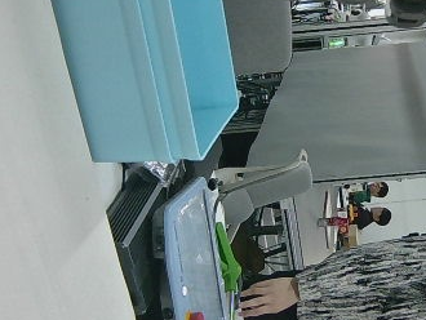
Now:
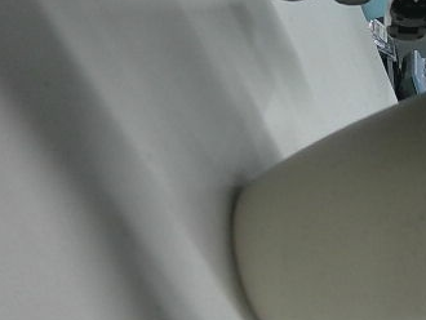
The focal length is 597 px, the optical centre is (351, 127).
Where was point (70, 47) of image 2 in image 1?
out of view
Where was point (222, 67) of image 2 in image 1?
out of view
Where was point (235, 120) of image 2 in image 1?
out of view
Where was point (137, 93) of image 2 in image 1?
out of view
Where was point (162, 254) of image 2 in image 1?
out of view
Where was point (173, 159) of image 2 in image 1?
out of view
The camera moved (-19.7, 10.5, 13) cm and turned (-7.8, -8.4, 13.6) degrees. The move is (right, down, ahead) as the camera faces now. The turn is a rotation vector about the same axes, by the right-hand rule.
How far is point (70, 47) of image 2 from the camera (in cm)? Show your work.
Same point in image 1: out of view, so can't triangulate
Depth by eye ~ 13.6 cm
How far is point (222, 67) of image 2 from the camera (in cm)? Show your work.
Same point in image 1: out of view, so can't triangulate
Depth by eye ~ 21.5 cm
